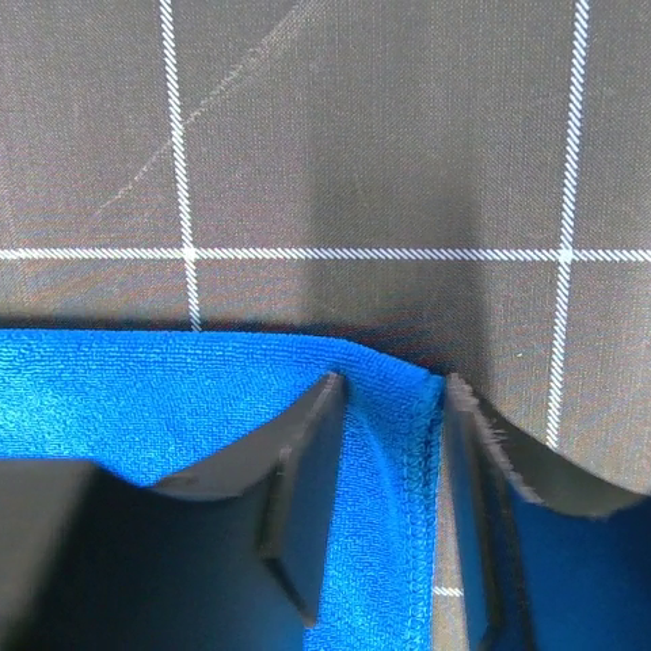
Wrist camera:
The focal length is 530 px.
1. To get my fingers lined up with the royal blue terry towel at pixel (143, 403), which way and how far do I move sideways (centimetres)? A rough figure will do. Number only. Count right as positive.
-8
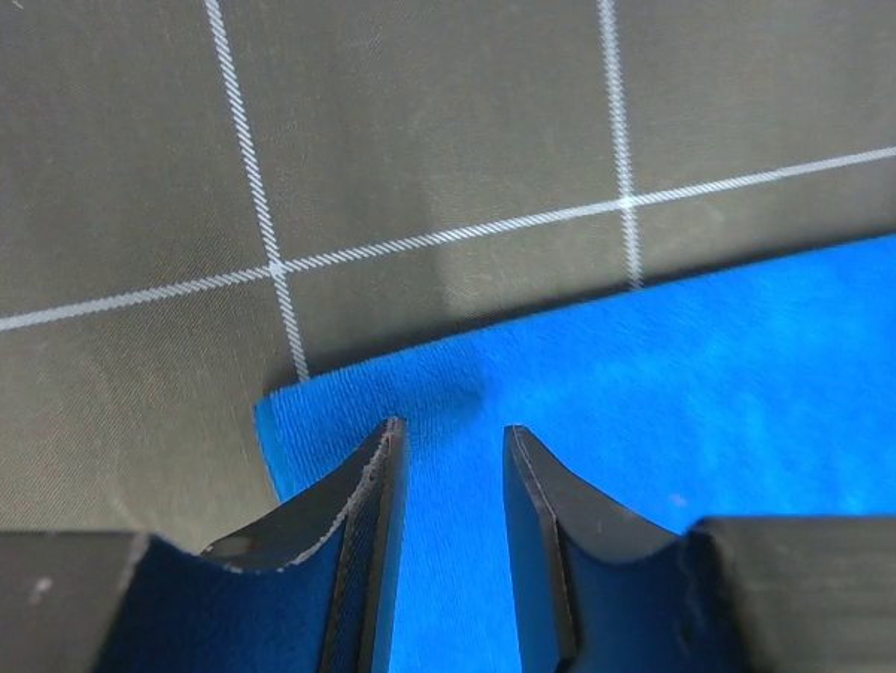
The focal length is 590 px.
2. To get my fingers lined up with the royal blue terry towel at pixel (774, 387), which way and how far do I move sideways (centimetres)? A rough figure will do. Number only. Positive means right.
11
